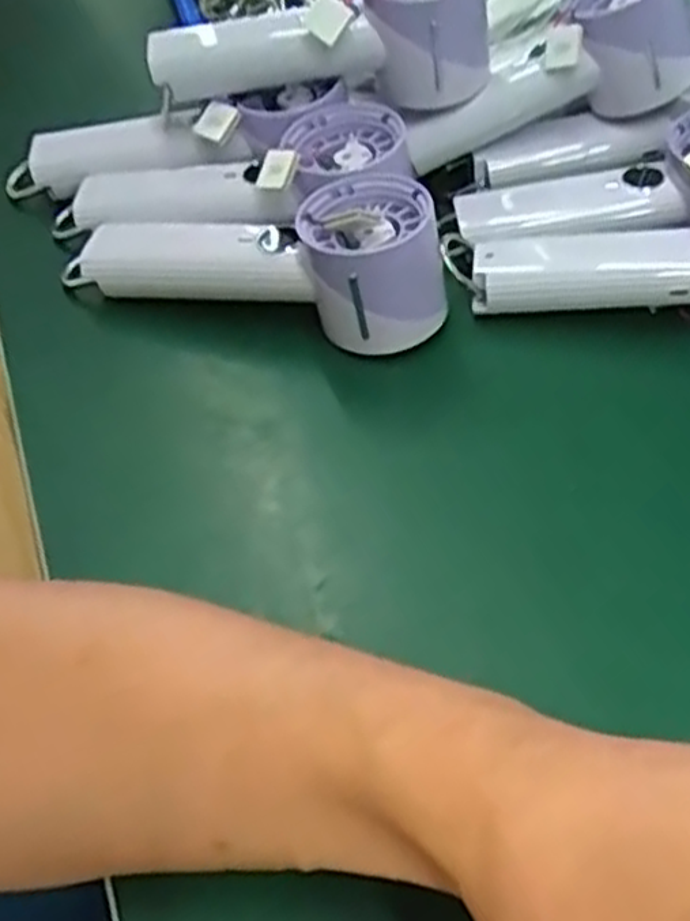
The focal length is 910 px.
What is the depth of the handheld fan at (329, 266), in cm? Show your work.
Edges: (61, 283), (437, 226)
Real size ≈ 18.6 cm
Size in the image = √((437 − 61)² + (283 − 226)²) = 380 px
Distance = focal length × real size ÷ size in the image = 910 × 18.6 ÷ 380 = 44.5 cm
